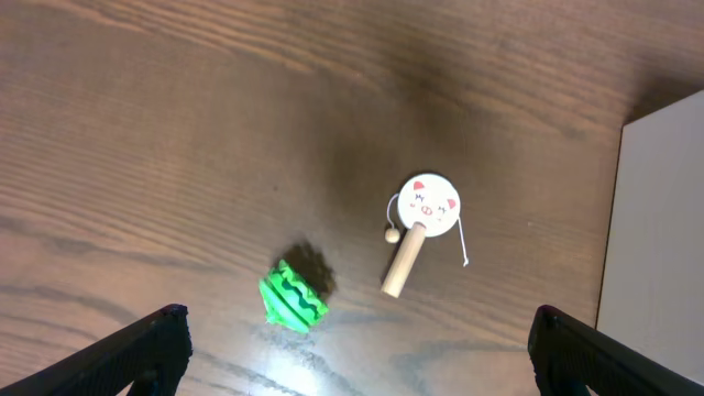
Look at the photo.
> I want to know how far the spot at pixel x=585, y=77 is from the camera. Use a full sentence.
The spot at pixel x=585, y=77 lies at roughly 12.4 inches from the camera.
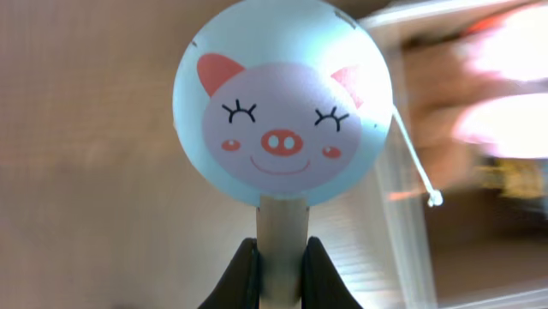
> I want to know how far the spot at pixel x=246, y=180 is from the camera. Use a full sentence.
The spot at pixel x=246, y=180 lies at roughly 3.0 inches from the camera.
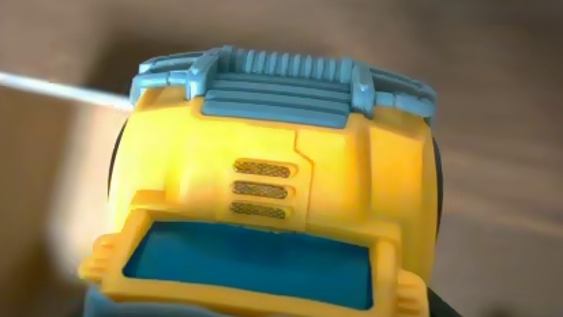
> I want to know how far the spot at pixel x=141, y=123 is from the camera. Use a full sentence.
The spot at pixel x=141, y=123 lies at roughly 3.1 inches from the camera.
